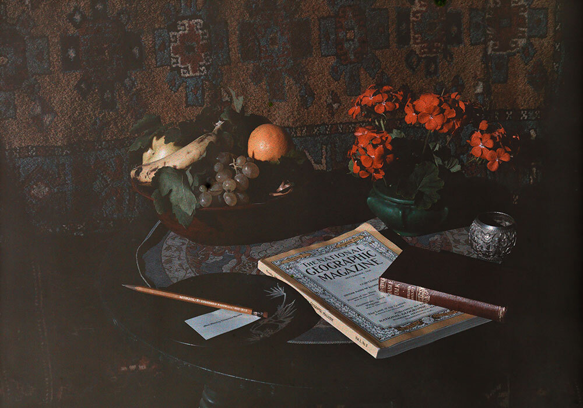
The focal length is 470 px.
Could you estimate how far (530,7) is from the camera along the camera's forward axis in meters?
1.29

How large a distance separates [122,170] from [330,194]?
0.70m

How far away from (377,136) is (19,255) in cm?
104

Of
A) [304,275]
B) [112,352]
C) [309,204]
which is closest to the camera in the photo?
[304,275]

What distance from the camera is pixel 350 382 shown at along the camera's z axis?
0.58m

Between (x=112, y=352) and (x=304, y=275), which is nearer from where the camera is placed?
(x=304, y=275)

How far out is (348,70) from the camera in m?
1.34

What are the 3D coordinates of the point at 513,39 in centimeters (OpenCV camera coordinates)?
(63, -46, 132)

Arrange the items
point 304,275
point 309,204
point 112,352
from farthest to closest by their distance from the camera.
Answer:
point 112,352, point 309,204, point 304,275

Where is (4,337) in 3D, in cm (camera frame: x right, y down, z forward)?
(-70, 33, 114)

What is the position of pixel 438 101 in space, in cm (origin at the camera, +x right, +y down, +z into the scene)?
(25, -17, 80)

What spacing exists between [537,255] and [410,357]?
0.39 meters

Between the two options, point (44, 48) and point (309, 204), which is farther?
point (44, 48)

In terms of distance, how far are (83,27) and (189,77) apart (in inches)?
11.6

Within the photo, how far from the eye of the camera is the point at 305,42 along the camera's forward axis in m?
1.31

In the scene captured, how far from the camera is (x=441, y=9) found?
1297 mm

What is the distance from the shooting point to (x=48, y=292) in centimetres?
125

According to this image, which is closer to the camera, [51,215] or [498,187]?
[498,187]

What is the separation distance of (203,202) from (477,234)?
46 cm

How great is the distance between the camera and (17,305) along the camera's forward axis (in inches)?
46.9

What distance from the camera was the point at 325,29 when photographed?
1.30m

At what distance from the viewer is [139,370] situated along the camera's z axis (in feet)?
3.89

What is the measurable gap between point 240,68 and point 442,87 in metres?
0.59
